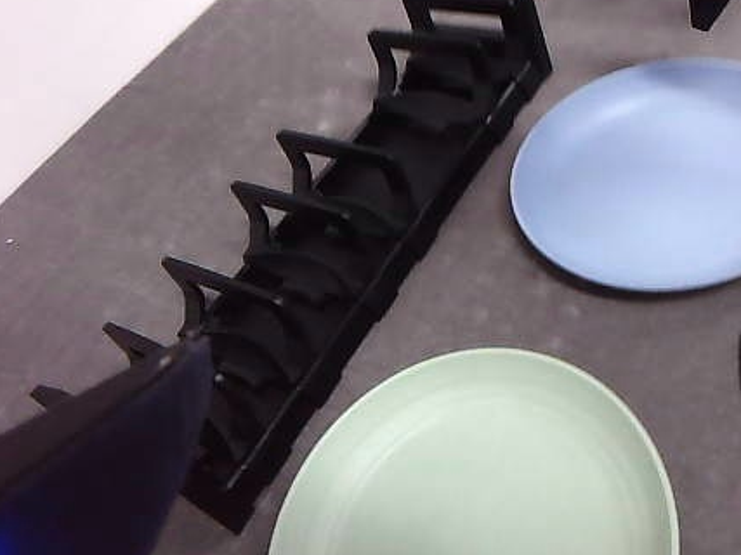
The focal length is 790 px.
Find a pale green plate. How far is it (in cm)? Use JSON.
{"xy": [488, 483], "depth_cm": 40.5}
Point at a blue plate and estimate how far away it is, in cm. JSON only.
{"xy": [677, 174], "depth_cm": 51.3}
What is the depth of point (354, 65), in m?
0.70
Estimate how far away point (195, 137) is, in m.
0.69
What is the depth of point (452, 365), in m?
0.44
